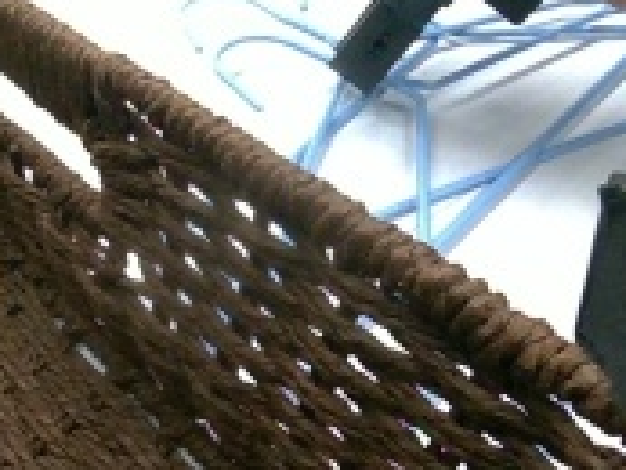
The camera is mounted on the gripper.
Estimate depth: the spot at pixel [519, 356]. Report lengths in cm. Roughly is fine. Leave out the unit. 12
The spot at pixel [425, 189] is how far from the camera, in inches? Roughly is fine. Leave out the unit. 13
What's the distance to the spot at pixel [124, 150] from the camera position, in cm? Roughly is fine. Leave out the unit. 19
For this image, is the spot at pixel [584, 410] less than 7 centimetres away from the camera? No.
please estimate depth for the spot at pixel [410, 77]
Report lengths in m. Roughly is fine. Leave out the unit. 0.40
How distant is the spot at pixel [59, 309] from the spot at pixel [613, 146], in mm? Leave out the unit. 253
